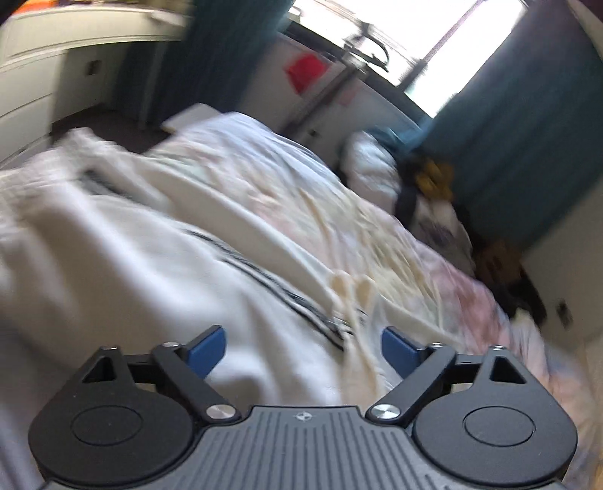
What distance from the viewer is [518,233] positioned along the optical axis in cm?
166.0

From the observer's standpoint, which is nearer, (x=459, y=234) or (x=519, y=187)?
(x=459, y=234)

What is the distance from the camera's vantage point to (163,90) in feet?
4.31

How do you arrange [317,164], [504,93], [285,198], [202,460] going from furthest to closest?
[504,93] → [317,164] → [285,198] → [202,460]

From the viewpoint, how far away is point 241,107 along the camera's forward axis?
1442 mm

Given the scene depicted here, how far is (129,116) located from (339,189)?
1638mm

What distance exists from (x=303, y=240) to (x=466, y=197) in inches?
64.43

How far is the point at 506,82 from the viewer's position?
1034mm

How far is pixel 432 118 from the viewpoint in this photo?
48.44 inches

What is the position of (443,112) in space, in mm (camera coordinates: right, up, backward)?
(738, 777, -1195)

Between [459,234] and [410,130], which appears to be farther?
[410,130]

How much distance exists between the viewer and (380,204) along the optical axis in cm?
108.9

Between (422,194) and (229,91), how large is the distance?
116.1 centimetres

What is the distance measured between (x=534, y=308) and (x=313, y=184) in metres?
1.83

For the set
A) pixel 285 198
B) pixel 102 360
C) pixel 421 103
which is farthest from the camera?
pixel 421 103

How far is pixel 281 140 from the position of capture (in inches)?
21.10

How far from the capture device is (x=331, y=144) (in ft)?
4.85

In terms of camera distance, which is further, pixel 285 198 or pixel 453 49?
pixel 453 49

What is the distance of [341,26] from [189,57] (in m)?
0.89

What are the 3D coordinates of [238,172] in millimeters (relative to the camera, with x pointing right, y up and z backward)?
(-92, 126, -384)

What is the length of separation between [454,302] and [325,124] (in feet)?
3.97

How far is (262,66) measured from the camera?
50.33 inches

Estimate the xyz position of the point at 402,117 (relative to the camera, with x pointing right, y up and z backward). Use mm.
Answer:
(569, 819, -1395)
